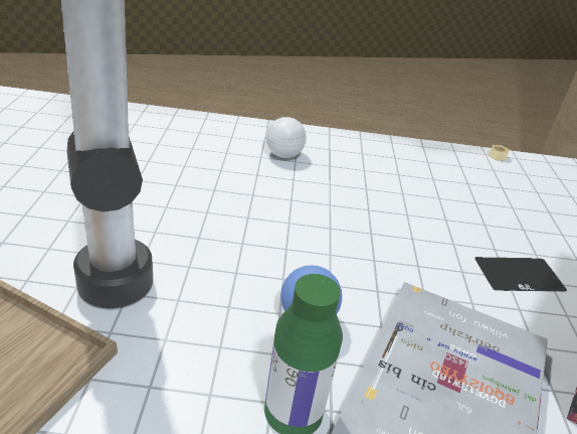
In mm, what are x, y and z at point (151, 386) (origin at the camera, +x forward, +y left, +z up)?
(424, 111, -136)

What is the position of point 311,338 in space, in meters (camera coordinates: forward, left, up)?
(0.346, -0.015, -0.079)

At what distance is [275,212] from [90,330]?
0.871 ft

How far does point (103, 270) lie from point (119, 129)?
14.1 centimetres

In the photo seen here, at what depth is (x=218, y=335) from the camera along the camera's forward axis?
0.474 meters

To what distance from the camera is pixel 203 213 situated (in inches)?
24.37

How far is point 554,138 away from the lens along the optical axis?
2305 mm

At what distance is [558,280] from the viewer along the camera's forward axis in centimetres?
59.3

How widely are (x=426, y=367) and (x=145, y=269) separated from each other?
26.4 cm

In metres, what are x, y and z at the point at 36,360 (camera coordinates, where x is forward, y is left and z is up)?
(0.427, 0.206, -0.117)

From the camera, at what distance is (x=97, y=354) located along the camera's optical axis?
1.398 ft

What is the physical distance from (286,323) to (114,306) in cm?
20.3

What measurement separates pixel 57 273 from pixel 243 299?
185 mm

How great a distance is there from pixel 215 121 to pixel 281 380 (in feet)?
1.738

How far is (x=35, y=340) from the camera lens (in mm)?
442

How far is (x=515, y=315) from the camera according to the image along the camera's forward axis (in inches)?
21.26

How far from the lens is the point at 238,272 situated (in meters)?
0.545

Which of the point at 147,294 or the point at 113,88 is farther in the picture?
the point at 147,294

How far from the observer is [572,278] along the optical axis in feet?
1.968
